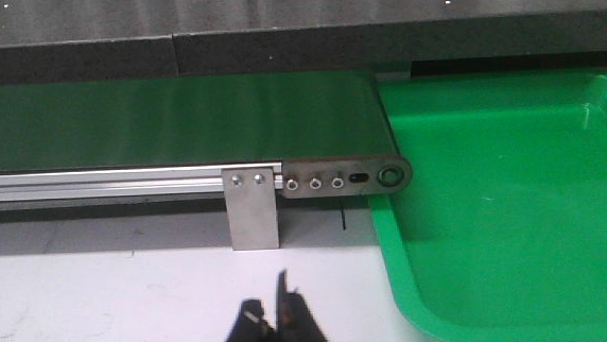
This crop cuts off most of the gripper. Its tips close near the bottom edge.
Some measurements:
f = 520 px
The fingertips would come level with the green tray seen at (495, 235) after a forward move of 231 millimetres.
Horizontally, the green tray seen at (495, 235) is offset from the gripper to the right.
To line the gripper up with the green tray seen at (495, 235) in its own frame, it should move 154 millimetres to the right and 82 millimetres down.
